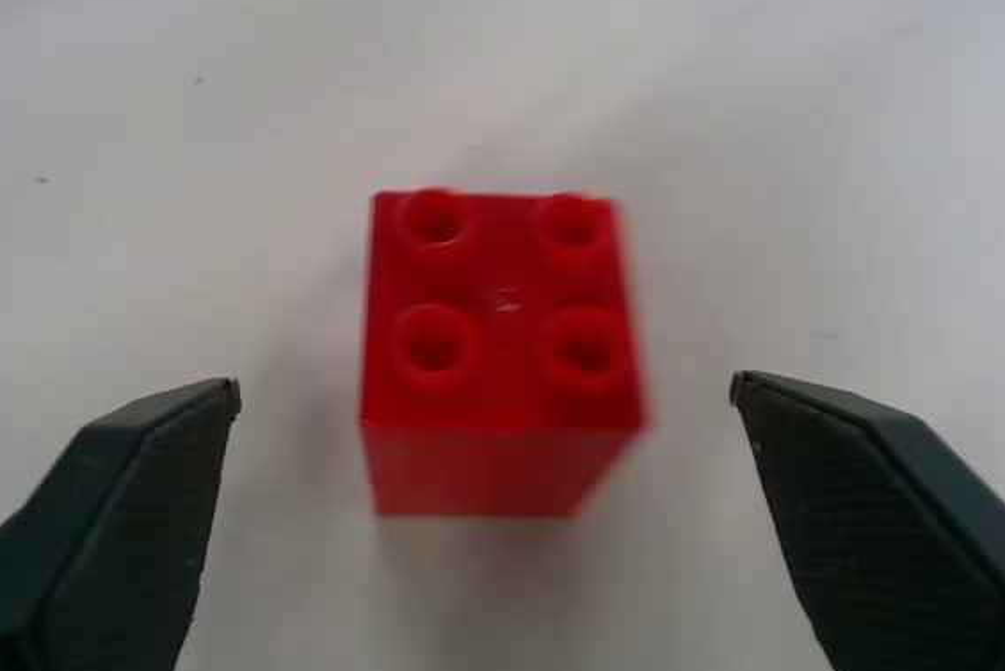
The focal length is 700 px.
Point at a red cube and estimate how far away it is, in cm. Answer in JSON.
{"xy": [504, 353], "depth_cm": 8.7}
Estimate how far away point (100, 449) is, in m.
0.070
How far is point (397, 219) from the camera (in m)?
0.092
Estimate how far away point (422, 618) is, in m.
0.104
